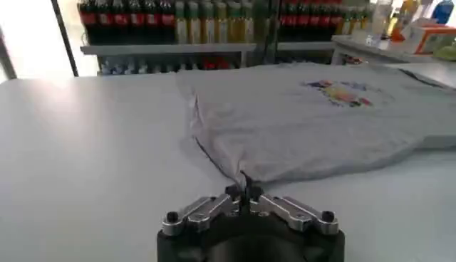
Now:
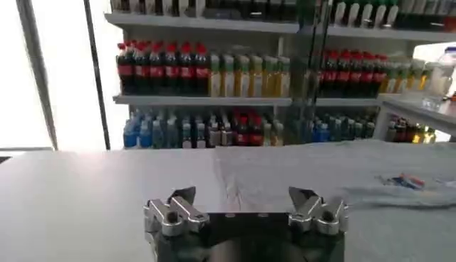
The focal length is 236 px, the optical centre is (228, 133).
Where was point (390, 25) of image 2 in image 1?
out of view
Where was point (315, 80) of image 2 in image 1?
[276, 24]
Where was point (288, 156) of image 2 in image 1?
[237, 75]
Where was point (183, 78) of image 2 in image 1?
[149, 26]
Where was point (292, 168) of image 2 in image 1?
[239, 81]
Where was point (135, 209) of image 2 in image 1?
[117, 106]
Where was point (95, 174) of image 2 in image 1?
[80, 90]
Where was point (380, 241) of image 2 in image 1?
[288, 112]
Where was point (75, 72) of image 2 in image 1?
[31, 25]
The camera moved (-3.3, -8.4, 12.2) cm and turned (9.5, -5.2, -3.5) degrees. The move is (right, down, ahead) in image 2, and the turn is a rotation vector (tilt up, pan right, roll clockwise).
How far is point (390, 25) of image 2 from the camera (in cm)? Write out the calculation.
In image 1: out of view, so can't triangulate
Depth ≈ 121.7 cm
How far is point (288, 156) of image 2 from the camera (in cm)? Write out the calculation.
In image 1: (237, 75)
Lens distortion: small
Corrected for the turn = (237, 75) rotated by (-9.5, 5.2, 3.5) degrees = (260, 116)
Shift in y = 116 - 156 = -40 px
Pixels from centre = 116 - 133 = -17 px
Depth = (focal length · move down - pixels from centre · move ahead) / shift = (236 · (-8.4) - (-17) · 12.2) / (-40) = (-1982.4 - (-207.4)) / (-40) = -1775 / (-40) = 44.4 cm
